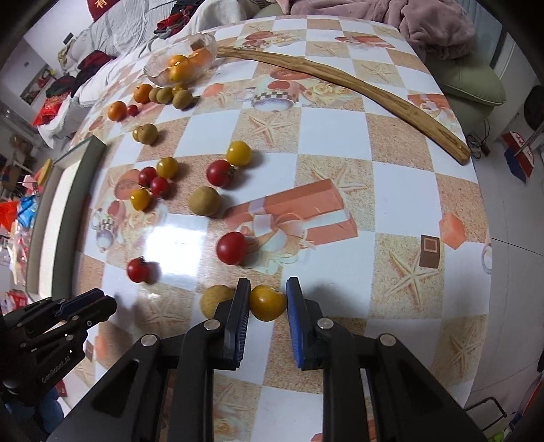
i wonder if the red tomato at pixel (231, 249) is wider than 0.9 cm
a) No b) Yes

b) Yes

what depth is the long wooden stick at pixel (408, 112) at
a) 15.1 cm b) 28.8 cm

a) 15.1 cm

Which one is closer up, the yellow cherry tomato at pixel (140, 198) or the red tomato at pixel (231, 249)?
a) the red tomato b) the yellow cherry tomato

a) the red tomato

